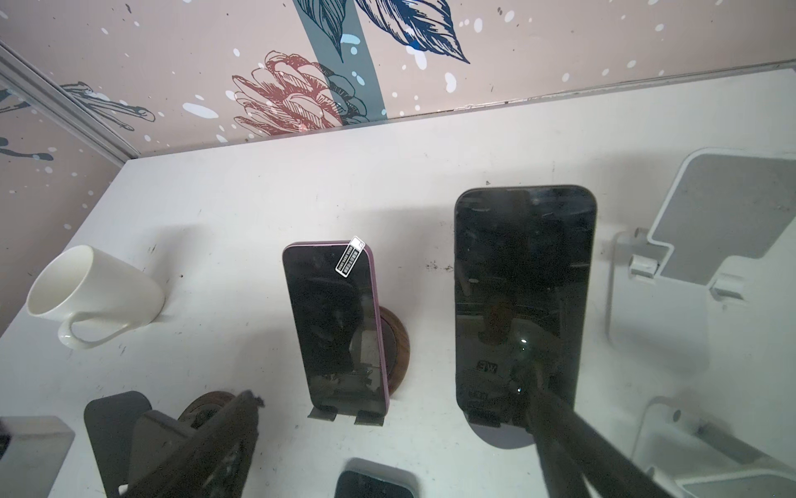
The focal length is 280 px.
### Which horizontal direction in the image must a gripper holding the purple-rimmed phone seen at x=333, y=301 go to deliver it to the black phone seen at x=523, y=230, left or right?
a) right b) left
a) right

### If this photo were rotated a quarter turn clockwise, would the purple-rimmed phone seen at x=333, y=301 end up below or above the white mug?
a) above b) below
b) below

### Is pulling the black phone seen at x=523, y=230 to the right in the photo a way to move it away from the white mug?
a) yes b) no
a) yes

### If a robot cleared objects in order of distance from the camera, nearest first, would the white mug be cleared before the black phone seen at x=523, y=230?
a) yes b) no
b) no

### If both were identical tools, which would look smaller to this wrist camera, the black phone seen at x=523, y=230 or the white mug?
a) the black phone b) the white mug
b) the white mug

